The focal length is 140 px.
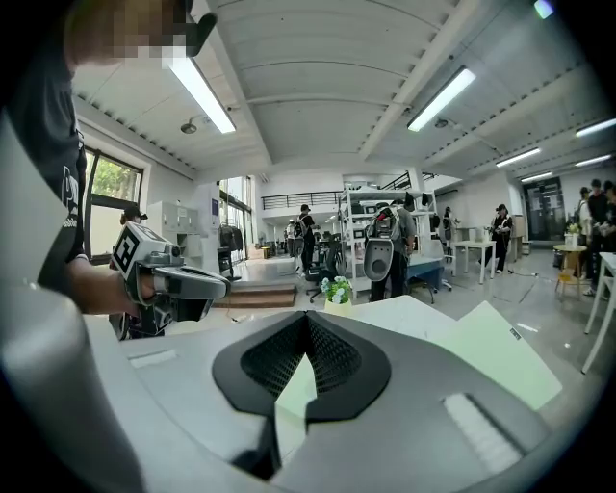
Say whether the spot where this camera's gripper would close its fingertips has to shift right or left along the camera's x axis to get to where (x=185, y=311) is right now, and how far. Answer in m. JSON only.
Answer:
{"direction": "left", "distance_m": 0.182}

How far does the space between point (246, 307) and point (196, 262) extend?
1298mm

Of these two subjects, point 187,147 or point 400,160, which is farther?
point 400,160

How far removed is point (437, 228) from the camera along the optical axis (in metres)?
2.47

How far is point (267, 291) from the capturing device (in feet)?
8.58

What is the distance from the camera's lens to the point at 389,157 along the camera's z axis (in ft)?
9.46

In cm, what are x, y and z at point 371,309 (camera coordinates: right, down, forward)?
(30.3, 33.8, 64.2)

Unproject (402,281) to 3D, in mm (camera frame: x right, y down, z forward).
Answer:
(1116, 490, 1525)

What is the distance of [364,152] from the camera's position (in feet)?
8.70

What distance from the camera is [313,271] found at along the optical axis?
8.820ft

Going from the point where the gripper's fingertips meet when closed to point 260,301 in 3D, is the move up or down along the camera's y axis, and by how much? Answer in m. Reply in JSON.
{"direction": "down", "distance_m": 1.010}

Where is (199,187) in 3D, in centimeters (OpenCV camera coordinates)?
(-273.4, -133.4, 302.7)

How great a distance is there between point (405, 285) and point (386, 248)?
23.72 inches

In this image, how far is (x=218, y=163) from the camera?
265.0 centimetres

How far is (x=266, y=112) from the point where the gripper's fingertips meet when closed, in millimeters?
2413

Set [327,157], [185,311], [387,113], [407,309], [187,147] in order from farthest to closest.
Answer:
[327,157] > [187,147] > [387,113] > [407,309] > [185,311]

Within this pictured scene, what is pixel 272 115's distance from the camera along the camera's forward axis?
1.66 metres

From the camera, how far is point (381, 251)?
4.888ft

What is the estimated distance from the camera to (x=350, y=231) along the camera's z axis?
2.38m

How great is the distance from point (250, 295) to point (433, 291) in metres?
3.31

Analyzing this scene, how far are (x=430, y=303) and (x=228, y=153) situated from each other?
4.34 metres

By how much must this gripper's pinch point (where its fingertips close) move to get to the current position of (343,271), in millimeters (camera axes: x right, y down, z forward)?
(632, 505, 2487)

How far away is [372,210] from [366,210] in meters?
0.12

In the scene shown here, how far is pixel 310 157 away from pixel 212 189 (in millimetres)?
2905

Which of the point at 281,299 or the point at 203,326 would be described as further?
the point at 281,299

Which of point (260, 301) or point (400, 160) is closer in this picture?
point (260, 301)

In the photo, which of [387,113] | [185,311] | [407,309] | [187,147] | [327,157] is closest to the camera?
[185,311]
